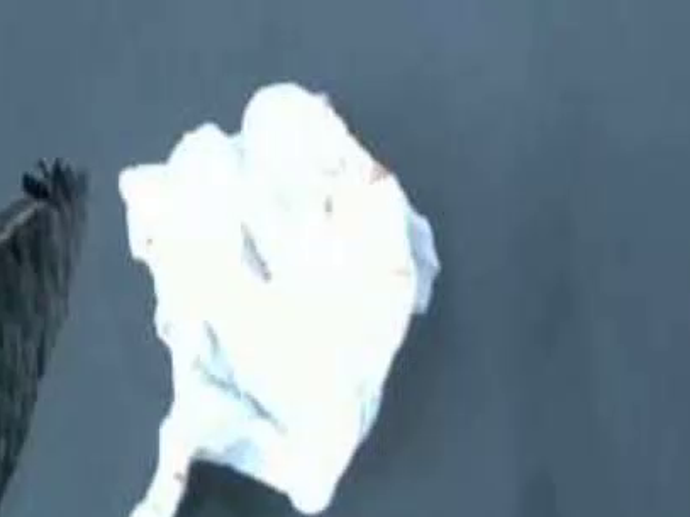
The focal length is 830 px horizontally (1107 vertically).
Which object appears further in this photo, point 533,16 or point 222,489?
point 533,16

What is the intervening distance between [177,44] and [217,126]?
18 mm

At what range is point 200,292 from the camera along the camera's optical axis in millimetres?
147

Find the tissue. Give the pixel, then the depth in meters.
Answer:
(270, 311), 0.141 meters

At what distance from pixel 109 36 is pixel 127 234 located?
3.8 centimetres

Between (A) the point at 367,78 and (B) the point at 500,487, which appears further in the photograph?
(A) the point at 367,78

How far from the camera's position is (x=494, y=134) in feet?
0.61

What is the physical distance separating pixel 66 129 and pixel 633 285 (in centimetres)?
12.3

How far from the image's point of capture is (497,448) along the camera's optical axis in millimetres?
160

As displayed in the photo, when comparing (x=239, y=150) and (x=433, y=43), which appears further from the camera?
(x=433, y=43)

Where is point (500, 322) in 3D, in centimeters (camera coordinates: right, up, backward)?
(3.2, -1.0, -16.9)

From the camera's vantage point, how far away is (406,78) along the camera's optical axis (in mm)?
188

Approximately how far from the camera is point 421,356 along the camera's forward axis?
165 mm

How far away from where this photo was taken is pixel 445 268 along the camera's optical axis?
17.2cm

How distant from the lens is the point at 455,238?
0.573 ft

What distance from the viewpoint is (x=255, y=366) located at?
0.14m

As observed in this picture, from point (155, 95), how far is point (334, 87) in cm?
3.9

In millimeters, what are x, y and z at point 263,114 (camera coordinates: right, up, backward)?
(-16, 21, -162)
